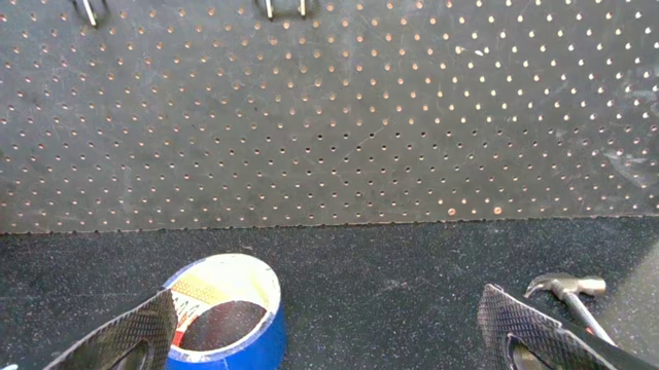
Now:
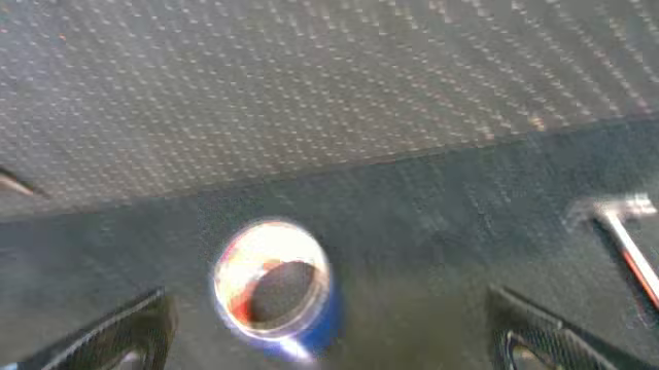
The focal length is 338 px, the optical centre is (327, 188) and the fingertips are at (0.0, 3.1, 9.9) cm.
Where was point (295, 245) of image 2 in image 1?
[252, 277]
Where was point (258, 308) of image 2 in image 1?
[191, 341]
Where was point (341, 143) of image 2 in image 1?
[313, 199]
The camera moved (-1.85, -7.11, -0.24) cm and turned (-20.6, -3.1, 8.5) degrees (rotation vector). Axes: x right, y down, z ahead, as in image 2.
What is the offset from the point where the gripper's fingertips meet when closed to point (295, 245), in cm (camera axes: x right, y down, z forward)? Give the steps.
In image 1: (252, 277)
Lens distortion: small
Corrected for the turn = (252, 277) rotated by (20.6, 3.1, -8.5) degrees = (278, 162)
Parallax in y = 162 - 245 = -83 px
Pixels from centre = 162 - 188 = -26 px
Depth = (focal length · move down - pixels from centre · move ahead) / parallax = (338 · (-7.11) - (-26) · (-0.24)) / (-83) = (-2403.18 - 6.24) / (-83) = -2409.42 / (-83) = 29.0 cm
Right of the camera = (x - centre x) · depth / focal length = (295 - 327) · 29.0 / 338 = -2.7 cm
Down from the camera = (y - centre y) · depth / focal length = (245 - 188) · 29.0 / 338 = 4.9 cm
Offset = (right, down, depth) - fingertips = (-2.7, 4.9, 29.0) - (0.0, 3.1, 9.9) = (-2.7, 1.8, 19.1) cm
Between the fingers? no
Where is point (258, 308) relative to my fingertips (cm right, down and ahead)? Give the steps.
In image 1: (191, 341)
Lens distortion: small
Corrected for the turn = (191, 341) rotated by (20.6, 3.1, -8.5) degrees = (236, 224)
Parallax in y = 224 - 308 = -84 px
Pixels from centre = 224 - 188 = 36 px
Depth = (focal length · move down - pixels from centre · move ahead) / parallax = (338 · (-7.11) - 36 · (-0.24)) / (-84) = (-2403.18 - (-8.64)) / (-84) = -2394.54 / (-84) = 28.5 cm
Right of the camera = (x - centre x) · depth / focal length = (258 - 327) · 28.5 / 338 = -5.8 cm
Down from the camera = (y - centre y) · depth / focal length = (308 - 188) · 28.5 / 338 = 10.1 cm
Offset = (right, down, depth) - fingertips = (-5.8, 10.1, 28.5) - (0.0, 3.1, 9.9) = (-5.8, 7.0, 18.6) cm
Between the fingers? no
